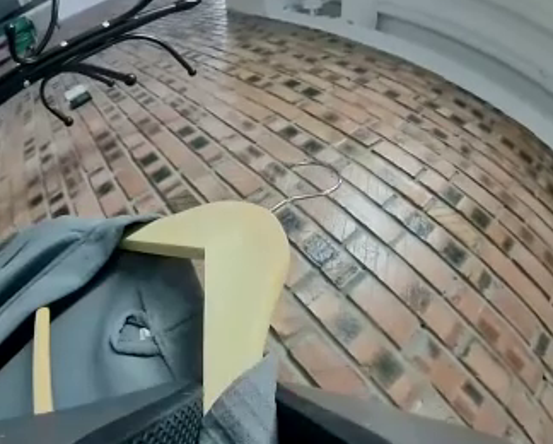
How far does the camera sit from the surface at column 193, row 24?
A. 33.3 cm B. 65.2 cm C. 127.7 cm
C

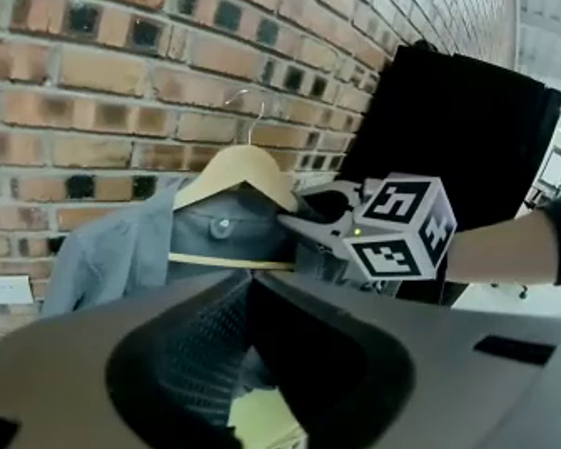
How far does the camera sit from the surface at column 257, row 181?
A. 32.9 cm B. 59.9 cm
A

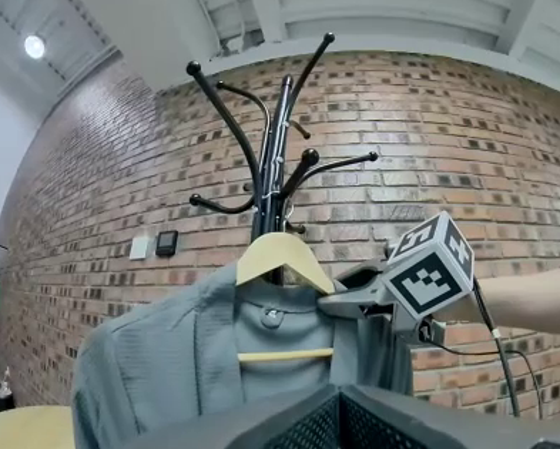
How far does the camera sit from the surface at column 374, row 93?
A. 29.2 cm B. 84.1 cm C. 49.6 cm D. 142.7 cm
B

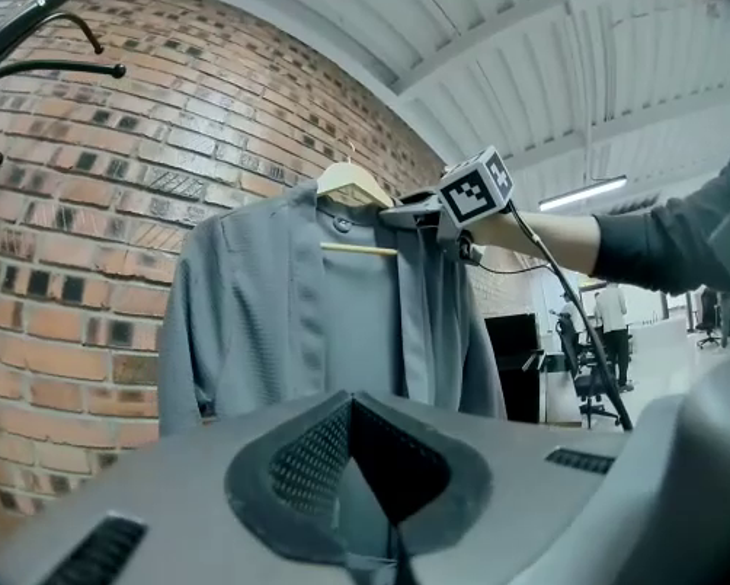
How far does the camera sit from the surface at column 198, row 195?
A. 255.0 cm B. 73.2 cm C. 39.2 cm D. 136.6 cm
C

